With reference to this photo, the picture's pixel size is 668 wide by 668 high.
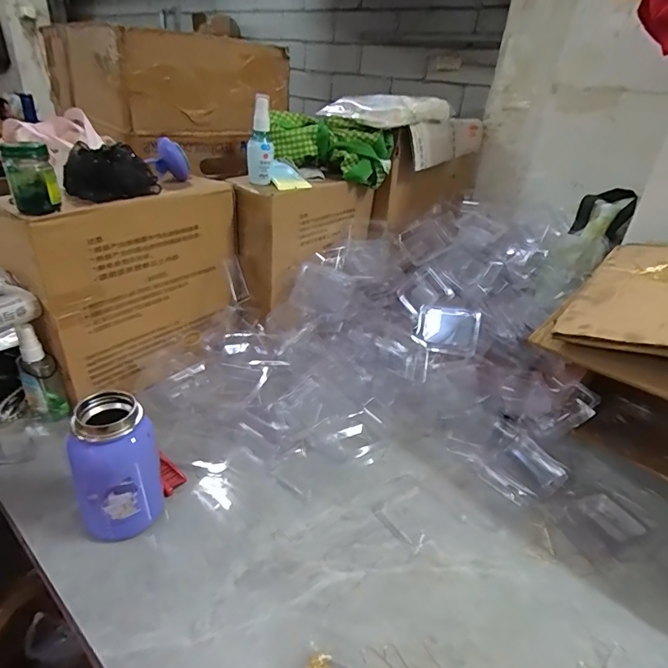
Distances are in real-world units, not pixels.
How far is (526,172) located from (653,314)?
0.603 m

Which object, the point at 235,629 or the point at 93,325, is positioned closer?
the point at 235,629

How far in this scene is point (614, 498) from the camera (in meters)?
0.533

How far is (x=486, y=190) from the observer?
1.026 metres

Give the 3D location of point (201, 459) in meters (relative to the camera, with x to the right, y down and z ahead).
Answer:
(-0.165, 0.157, 0.543)

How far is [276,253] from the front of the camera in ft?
2.278

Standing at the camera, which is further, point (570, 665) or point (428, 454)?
point (428, 454)

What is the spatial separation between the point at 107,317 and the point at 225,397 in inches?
7.36

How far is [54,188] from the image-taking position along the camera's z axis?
0.486m

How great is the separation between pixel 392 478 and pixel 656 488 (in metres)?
0.347

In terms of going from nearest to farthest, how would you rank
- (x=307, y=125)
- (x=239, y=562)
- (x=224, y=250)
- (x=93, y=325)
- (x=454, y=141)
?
(x=239, y=562), (x=93, y=325), (x=224, y=250), (x=307, y=125), (x=454, y=141)

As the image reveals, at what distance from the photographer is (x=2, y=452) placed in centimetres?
53.6

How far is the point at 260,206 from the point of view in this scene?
25.37 inches

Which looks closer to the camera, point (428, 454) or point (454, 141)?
point (428, 454)

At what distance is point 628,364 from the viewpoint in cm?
46.9

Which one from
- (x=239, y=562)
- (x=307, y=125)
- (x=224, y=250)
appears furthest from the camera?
(x=307, y=125)

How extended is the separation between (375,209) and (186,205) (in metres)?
0.386

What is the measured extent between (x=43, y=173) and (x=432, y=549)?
585 millimetres

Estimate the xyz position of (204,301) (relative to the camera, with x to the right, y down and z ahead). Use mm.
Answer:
(-206, -52, 691)

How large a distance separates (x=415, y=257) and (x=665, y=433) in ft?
1.523

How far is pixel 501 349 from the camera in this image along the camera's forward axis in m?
0.736

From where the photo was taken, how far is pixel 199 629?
377 millimetres

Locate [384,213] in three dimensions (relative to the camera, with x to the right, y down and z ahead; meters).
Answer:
(0.100, -0.240, 0.864)
